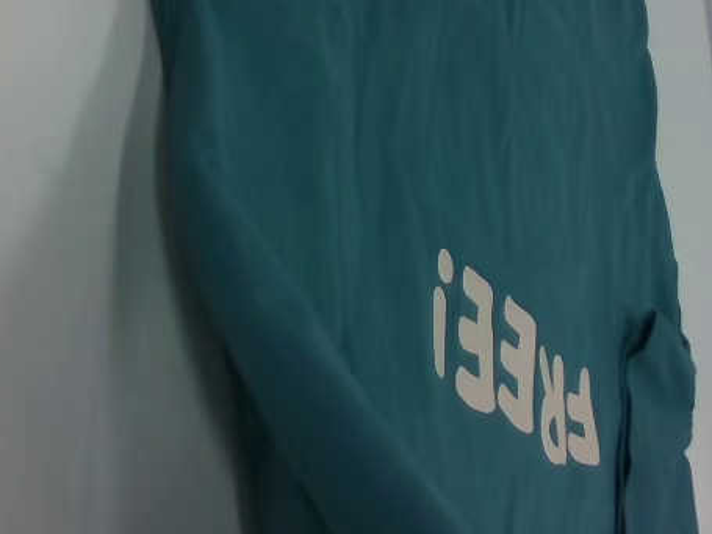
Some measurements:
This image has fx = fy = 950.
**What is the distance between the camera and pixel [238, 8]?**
254 mm

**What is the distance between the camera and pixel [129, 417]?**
207 mm

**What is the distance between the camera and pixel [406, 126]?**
351 mm

